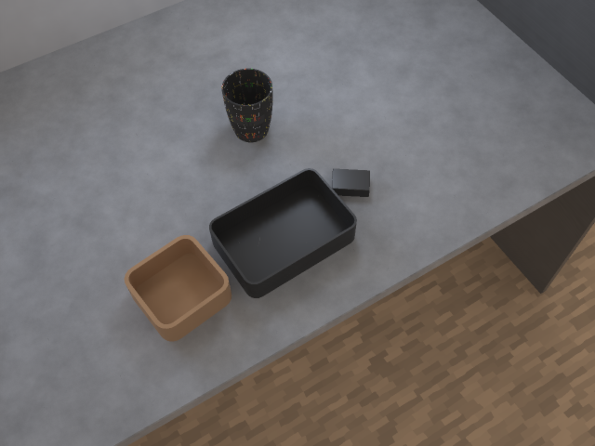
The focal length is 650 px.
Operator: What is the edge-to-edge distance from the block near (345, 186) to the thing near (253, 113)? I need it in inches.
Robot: 6.4 inches.
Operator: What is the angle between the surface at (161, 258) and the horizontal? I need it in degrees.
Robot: 89 deg.
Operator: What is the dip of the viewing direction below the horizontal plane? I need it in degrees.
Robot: 58 deg.
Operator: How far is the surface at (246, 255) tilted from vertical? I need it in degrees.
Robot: 90 deg.
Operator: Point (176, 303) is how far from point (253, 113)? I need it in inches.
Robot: 15.2 inches.
